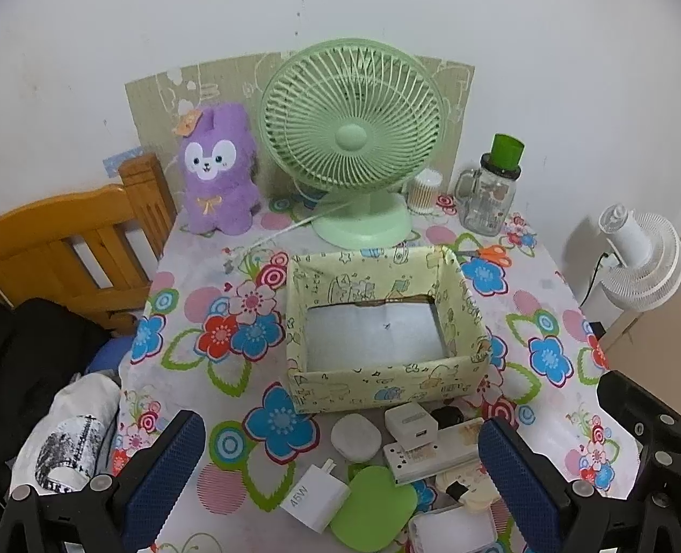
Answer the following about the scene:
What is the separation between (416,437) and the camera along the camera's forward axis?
0.958ft

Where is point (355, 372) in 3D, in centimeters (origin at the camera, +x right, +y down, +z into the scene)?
(1.3, 8.2, 27.4)

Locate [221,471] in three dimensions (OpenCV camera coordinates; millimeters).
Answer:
(-129, 204, 290)

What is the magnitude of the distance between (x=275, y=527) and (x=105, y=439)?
0.410 m

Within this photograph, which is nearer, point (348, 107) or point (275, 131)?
point (348, 107)

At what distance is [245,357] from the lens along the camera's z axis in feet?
1.279

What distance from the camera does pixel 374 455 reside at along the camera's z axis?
30.3 cm

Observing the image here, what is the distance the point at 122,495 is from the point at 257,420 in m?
0.299

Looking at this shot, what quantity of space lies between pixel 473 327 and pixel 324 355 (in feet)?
0.579

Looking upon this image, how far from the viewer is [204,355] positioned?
390mm

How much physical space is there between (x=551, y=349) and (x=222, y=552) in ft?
1.630

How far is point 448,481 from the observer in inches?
10.64

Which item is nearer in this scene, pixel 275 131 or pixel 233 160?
pixel 275 131

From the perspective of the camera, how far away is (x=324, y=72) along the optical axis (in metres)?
0.295

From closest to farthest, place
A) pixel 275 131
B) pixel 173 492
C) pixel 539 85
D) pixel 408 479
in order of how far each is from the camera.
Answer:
pixel 173 492, pixel 408 479, pixel 275 131, pixel 539 85

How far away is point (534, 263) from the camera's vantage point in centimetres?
52.6

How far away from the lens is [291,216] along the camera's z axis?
0.588 meters
